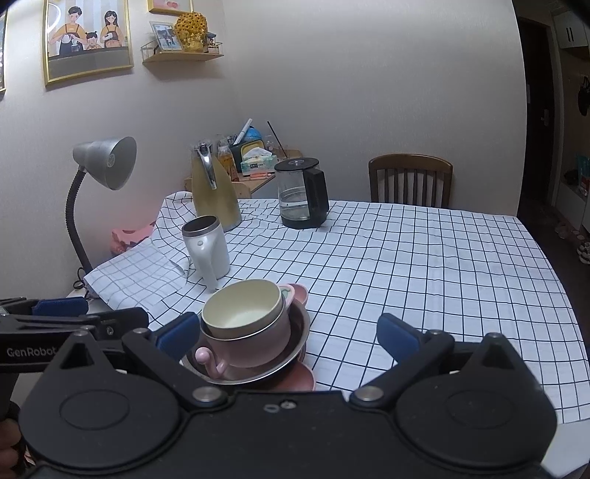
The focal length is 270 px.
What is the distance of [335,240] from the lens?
0.700m

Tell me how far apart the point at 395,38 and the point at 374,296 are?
4.166 ft

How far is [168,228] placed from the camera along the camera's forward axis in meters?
0.852

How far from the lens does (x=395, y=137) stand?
1256mm

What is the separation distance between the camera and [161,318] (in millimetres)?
526

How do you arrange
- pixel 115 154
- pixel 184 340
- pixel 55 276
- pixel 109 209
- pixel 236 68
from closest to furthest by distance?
pixel 184 340 → pixel 115 154 → pixel 55 276 → pixel 109 209 → pixel 236 68

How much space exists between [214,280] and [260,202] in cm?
51.1

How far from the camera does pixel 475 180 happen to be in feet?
3.868

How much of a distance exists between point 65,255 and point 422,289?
102.6 cm

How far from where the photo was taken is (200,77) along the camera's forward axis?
44.93 inches

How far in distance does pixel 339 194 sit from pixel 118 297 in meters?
1.303

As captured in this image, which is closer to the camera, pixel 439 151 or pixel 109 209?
pixel 109 209

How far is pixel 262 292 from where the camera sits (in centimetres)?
39.6

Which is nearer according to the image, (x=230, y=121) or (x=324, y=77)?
(x=324, y=77)

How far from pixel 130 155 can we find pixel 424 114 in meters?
1.286

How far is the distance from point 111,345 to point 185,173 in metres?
1.241

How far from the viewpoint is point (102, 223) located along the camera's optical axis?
2.714 feet

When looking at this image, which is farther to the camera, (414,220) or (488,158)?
(488,158)

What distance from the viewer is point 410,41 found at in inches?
37.27

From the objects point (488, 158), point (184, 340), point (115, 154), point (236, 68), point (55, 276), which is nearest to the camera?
point (184, 340)

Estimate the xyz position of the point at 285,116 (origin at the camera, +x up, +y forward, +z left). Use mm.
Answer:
(762, 1423, 21)

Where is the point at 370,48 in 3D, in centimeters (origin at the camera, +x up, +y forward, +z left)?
(101.5, 104.7, -40.4)

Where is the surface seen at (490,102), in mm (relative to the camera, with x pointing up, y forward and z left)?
(738, 930, -992)
